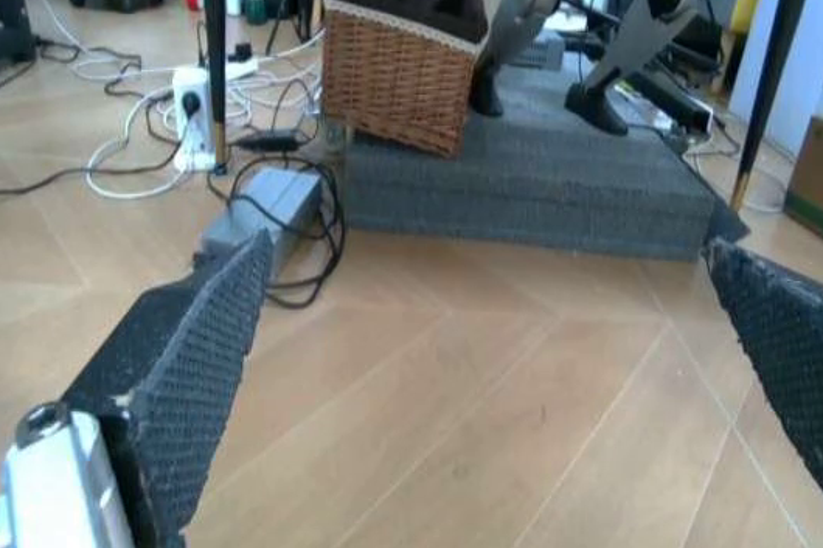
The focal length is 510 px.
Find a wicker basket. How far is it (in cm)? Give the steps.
Pixel: (396, 75)
Edges: (323, 57), (466, 100)
Apparent size = √((466 − 323)² + (100 − 57)²) = 149 px
Real size ≈ 28.6 cm
Distance = focal length × real size / apparent size = 510 × 28.6 / 149 = 97.9 cm
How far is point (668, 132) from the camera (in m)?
1.40
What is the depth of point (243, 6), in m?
2.37
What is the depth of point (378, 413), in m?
0.69
